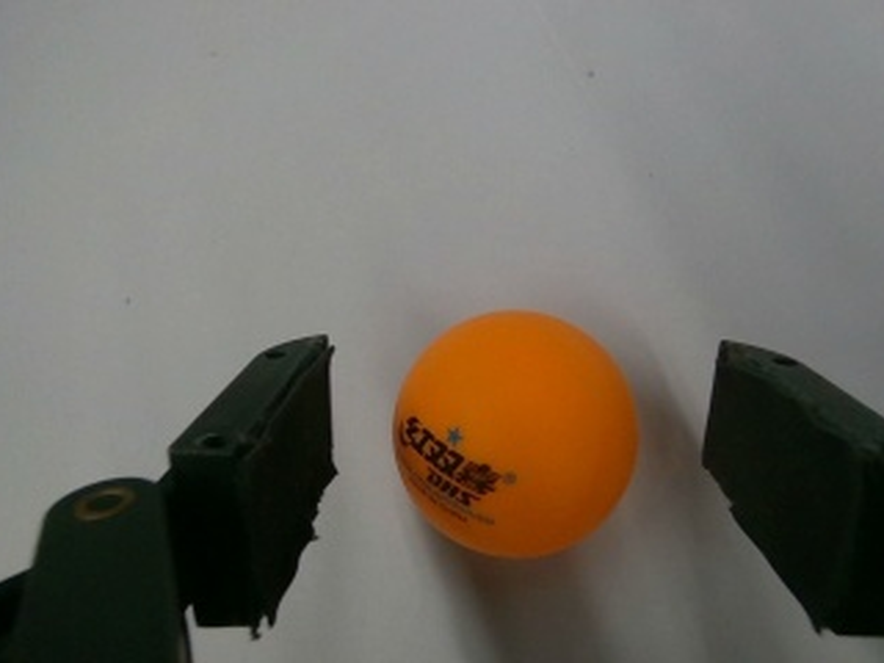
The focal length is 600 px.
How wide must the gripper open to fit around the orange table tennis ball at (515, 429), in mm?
About 37 mm.
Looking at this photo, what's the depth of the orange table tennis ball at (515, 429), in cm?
8.3 cm from the camera.
